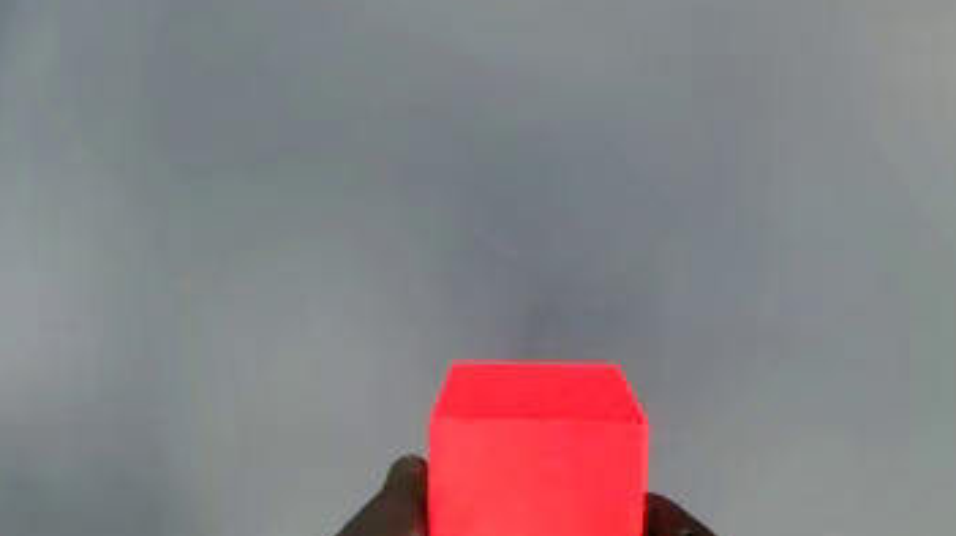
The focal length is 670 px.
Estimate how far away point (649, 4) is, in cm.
15.7
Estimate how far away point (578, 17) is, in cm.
15.7
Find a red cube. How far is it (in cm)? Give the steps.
Pixel: (535, 496)
Endpoints: (427, 494), (643, 498)
Size in the image = √((643 − 427)² + (498 − 494)²) = 216 px
Real size ≈ 3.5 cm
Depth = focal length × real size / size in the image = 670 × 3.5 / 216 = 10.9 cm
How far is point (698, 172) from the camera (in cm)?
16.2
